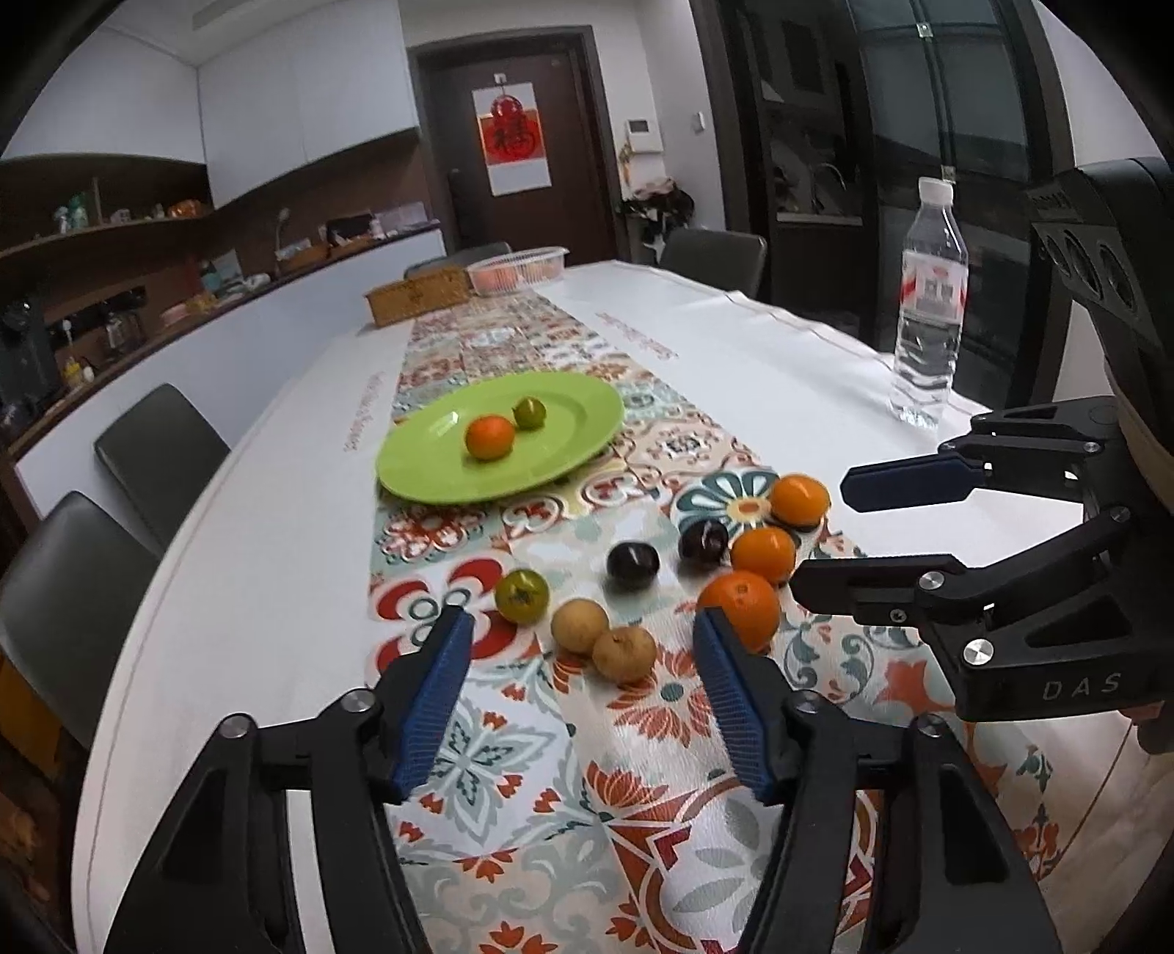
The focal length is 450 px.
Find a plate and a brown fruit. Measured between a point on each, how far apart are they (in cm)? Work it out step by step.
Plate: pixel (425, 465), depth: about 36.7 cm
Brown fruit: pixel (625, 650), depth: about 18.3 cm
Difference in the image plane: about 17.7 cm
Depth difference = 36.7 - 18.3 = 18.4 cm
Straight-line distance = sqrt(difference in the image plane^2 + depth difference^2) = sqrt(17.7^2 + 18.4^2) = 25.5 cm
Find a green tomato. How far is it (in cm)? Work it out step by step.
Location: (519, 594)
Edges: (494, 597), (549, 597)
Apparent size = 549 - 494 = 55 px
True size: about 2.7 cm
Depth = focal length * true size / apparent size = 450 * 2.7 / 55 = 22.1 cm
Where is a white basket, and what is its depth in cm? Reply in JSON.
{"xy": [519, 269], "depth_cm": 98.1}
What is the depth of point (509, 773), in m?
0.165
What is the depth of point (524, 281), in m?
1.001
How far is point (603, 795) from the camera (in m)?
0.152
